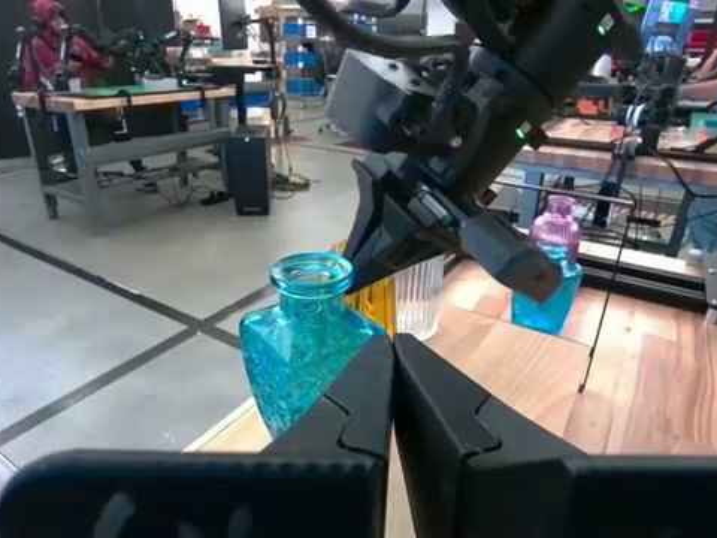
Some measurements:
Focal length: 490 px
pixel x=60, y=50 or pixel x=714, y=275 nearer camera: Pixel x=714, y=275.
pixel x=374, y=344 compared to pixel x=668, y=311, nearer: Pixel x=374, y=344.
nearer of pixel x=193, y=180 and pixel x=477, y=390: Pixel x=477, y=390.
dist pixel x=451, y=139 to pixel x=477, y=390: 0.19 metres.
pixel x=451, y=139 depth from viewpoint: 0.24 metres.
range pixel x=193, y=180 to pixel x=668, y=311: 4.14 metres.
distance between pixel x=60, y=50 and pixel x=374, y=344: 3.83 metres.
